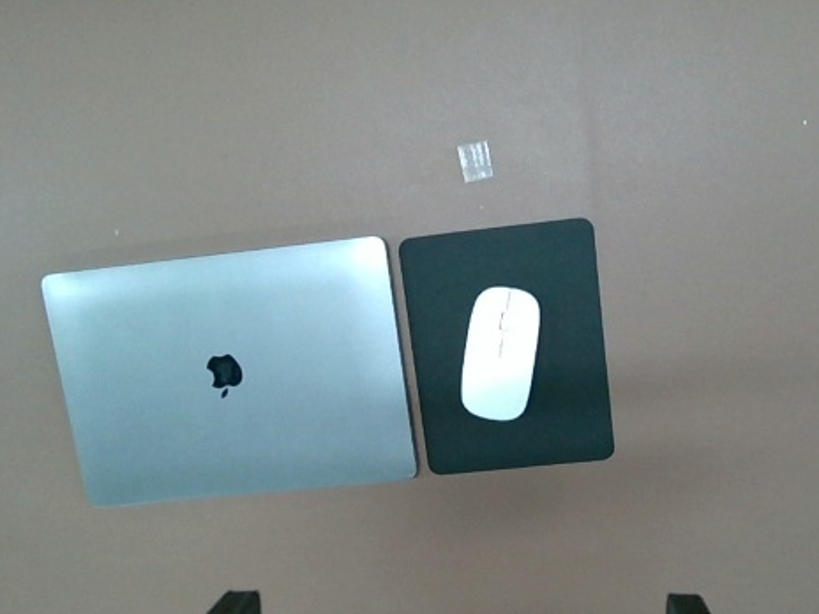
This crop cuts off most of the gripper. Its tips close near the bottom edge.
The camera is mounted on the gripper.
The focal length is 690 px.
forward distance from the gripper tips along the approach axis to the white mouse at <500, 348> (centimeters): 41.8
